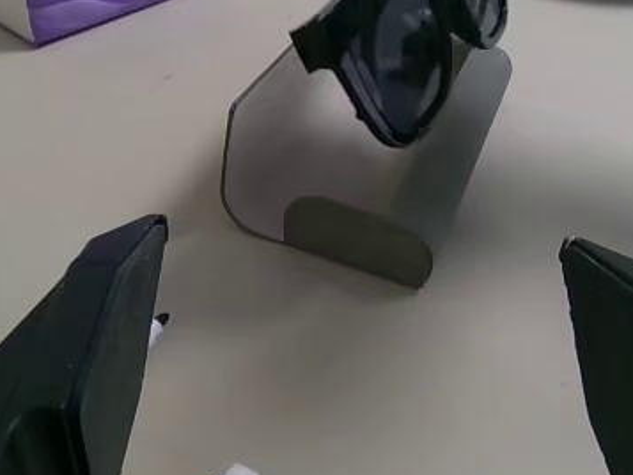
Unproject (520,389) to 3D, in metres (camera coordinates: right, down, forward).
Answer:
(0.068, 0.050, 0.234)

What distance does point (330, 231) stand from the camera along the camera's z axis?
261 millimetres

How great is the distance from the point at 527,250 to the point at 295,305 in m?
0.100

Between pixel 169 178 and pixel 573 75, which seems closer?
pixel 169 178

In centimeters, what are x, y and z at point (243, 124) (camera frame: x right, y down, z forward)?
(-2.7, -4.2, 25.6)

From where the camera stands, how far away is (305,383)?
22.9cm

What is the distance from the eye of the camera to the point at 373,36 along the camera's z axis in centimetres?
21.7

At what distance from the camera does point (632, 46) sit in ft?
1.373

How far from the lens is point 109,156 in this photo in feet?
1.007

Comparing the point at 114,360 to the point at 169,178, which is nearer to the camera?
the point at 114,360

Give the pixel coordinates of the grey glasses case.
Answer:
(362, 167)

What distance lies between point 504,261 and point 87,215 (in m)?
0.167

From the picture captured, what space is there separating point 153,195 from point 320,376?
0.364 feet

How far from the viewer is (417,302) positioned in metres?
0.258

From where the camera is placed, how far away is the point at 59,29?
14.60 inches

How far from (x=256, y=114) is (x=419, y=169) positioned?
0.067 metres

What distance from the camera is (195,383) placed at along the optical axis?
0.225 metres

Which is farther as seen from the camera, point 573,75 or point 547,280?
point 573,75
